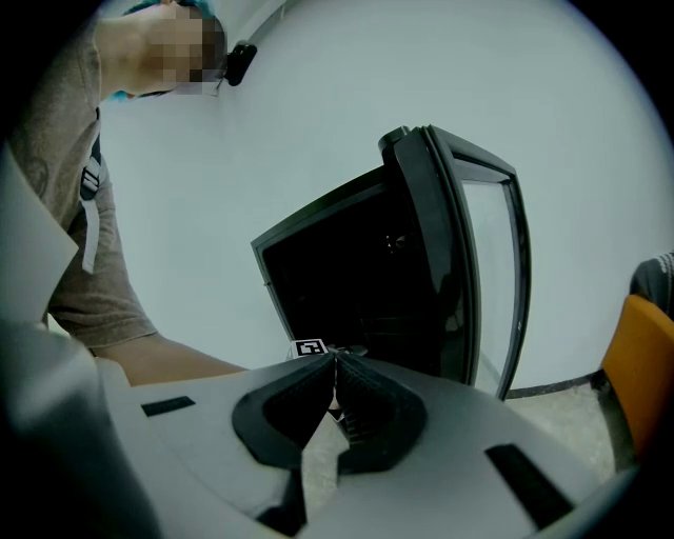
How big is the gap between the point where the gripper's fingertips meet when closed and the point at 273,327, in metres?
1.005

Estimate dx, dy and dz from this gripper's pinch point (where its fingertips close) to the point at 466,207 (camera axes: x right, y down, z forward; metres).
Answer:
(0.114, -0.106, 0.000)

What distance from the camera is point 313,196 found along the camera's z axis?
66.9 cm

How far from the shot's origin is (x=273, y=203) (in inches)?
31.41

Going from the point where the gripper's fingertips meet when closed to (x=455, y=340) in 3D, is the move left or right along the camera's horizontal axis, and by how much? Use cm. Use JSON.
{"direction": "right", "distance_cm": 13.5}

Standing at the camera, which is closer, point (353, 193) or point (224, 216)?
point (353, 193)

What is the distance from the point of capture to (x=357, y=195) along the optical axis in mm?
193

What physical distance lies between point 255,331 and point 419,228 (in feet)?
3.323

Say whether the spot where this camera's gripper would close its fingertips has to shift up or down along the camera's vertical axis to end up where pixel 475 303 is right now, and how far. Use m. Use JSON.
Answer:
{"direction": "up", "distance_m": 0.023}

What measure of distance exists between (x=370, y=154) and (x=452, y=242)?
0.544m

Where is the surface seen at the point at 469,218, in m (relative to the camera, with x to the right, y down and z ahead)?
(0.112, -0.045, 0.109)

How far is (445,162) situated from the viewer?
98 mm

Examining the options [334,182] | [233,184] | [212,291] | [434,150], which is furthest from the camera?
[233,184]

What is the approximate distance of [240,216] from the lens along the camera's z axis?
0.893 metres

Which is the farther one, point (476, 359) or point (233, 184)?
point (233, 184)

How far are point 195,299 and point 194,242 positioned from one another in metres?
0.299

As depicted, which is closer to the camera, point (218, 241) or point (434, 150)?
point (434, 150)

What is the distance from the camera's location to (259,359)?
0.852 meters

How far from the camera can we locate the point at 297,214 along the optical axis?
0.837ft

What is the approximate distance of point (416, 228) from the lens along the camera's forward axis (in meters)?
0.150

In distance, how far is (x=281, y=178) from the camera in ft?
2.371

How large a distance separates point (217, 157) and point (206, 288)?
858 mm

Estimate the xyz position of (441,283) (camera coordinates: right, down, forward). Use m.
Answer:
(0.102, 0.012, 0.140)

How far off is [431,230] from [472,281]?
2.34 inches

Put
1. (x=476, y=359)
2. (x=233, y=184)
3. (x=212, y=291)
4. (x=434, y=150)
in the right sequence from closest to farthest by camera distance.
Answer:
(x=434, y=150)
(x=476, y=359)
(x=212, y=291)
(x=233, y=184)

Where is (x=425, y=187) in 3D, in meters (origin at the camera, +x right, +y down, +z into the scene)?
(0.077, -0.073, 0.119)

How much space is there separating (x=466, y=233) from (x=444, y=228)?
1.8cm
